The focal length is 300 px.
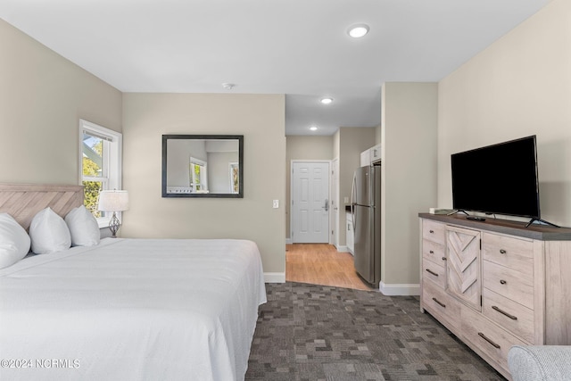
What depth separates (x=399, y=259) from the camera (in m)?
3.76

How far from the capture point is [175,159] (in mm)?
4094

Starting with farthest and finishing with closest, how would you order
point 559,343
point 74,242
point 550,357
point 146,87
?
point 146,87, point 74,242, point 559,343, point 550,357

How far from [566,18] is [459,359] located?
2526 millimetres

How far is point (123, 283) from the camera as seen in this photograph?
1.64 m

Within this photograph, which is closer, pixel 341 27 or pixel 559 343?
pixel 559 343

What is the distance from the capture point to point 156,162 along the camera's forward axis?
4090mm

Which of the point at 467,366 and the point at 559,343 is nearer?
the point at 559,343

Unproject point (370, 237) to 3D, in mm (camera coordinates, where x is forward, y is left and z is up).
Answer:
(4070, -1157, -642)

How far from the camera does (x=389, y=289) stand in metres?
3.75

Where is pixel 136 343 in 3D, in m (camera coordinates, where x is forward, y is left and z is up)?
(1.25, 0.62, -0.63)

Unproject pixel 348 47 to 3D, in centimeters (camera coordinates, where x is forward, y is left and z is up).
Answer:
(277, -58, 132)

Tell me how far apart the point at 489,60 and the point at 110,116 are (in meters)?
4.26

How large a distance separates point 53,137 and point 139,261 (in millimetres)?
1735

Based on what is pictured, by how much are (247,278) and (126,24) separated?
2212 mm

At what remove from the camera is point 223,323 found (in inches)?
54.9

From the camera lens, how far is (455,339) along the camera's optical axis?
2.59 m

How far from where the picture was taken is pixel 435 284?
287 cm

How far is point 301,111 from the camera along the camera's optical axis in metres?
5.00

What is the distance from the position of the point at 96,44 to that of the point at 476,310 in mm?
3913

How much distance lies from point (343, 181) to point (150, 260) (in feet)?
15.5

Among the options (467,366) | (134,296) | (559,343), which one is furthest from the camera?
(467,366)
